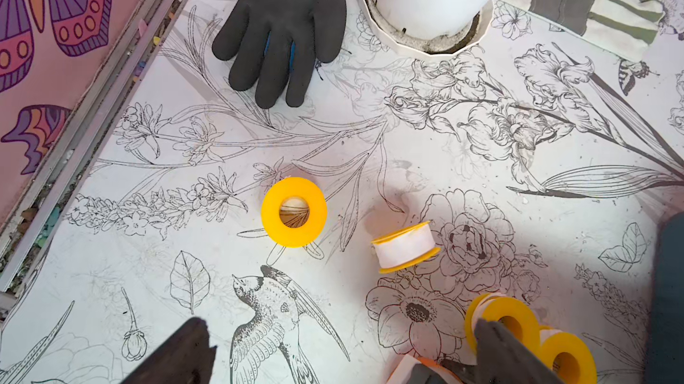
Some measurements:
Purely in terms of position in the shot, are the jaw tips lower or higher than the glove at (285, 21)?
Lower.

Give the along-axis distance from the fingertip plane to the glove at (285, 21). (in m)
0.291 m.

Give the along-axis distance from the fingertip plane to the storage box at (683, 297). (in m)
0.152 m.

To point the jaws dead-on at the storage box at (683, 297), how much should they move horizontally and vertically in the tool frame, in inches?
12.7 in to the right, 6.3 in down.

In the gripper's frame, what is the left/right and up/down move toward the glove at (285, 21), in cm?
6.2 cm to the left, 5.6 cm up.

